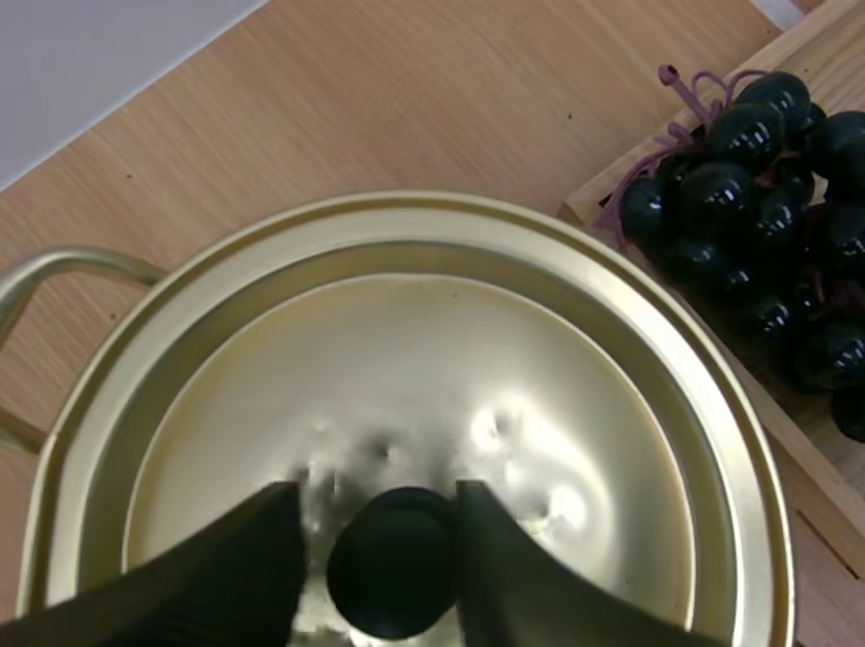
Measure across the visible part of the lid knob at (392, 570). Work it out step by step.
True span ≈ 2.8 cm
Edges: (392, 489), (392, 640)
Span in the image = 640 - 489 = 151 px
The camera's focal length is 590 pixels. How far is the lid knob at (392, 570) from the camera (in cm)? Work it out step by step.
Distance = focal length · true span / span in the image = 590 · 2.8 / 151 = 10.9 cm
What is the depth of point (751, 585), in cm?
12.9
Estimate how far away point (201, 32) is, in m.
0.235
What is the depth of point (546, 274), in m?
0.143
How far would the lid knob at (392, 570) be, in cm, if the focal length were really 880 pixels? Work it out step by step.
Distance = focal length · true span / span in the image = 880 · 2.8 / 151 = 16.3 cm
